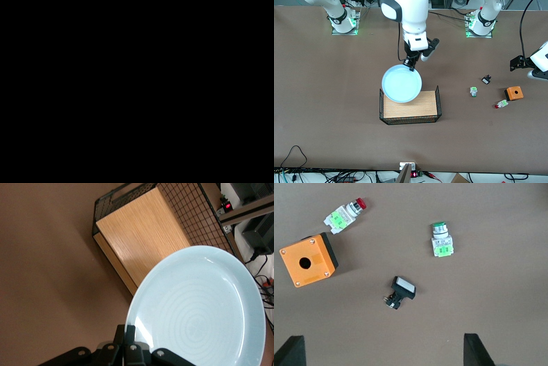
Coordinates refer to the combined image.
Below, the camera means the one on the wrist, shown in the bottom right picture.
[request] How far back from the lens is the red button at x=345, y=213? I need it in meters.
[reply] 0.500
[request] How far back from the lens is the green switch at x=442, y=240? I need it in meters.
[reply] 0.510
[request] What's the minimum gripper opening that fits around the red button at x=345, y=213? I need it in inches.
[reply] 1.5
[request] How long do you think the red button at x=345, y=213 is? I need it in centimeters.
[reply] 8.2
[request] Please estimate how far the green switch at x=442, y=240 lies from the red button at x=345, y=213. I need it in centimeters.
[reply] 18.9
